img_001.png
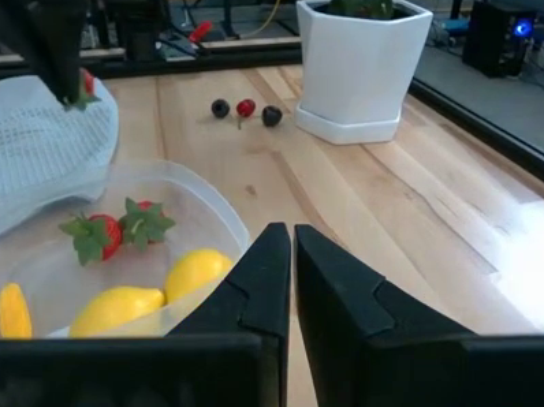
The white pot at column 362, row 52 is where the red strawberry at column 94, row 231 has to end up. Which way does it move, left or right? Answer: right
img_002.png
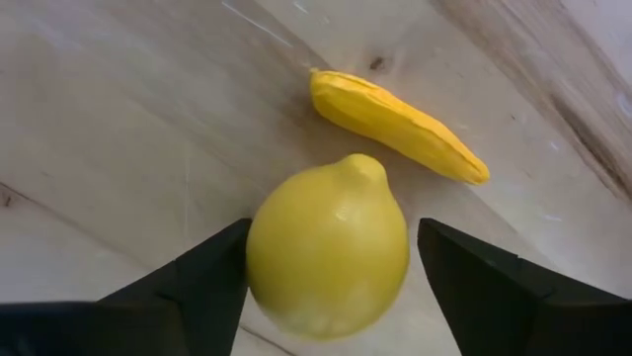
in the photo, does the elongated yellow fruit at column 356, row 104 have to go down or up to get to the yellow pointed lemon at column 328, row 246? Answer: down
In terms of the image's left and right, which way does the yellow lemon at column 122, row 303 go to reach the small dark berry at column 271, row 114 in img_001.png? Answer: right
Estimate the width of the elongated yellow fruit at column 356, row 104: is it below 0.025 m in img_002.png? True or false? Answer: true
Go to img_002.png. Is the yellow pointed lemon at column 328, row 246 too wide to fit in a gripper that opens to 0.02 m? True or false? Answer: true
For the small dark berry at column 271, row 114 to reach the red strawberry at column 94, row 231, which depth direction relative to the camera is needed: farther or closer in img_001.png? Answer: closer
